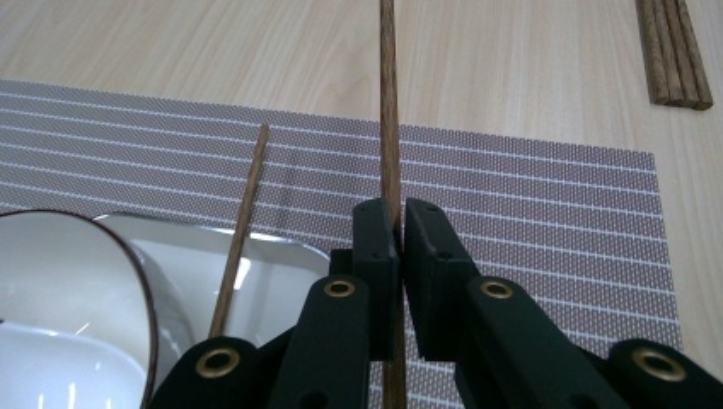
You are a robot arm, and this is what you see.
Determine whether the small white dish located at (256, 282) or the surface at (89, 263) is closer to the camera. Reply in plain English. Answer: Of the small white dish located at (256, 282) and the surface at (89, 263), the one in front from the camera's view is the surface at (89, 263).
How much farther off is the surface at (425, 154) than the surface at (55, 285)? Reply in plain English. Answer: The camera's distance to the surface at (425, 154) is greater than its distance to the surface at (55, 285) by 60 mm.
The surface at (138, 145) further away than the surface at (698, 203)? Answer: yep
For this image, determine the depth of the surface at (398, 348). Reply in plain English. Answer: The surface at (398, 348) sits 84 mm from the camera.
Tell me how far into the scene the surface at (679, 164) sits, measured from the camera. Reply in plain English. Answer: Relative to the camera, the surface at (679, 164) sits at a depth of 193 mm.
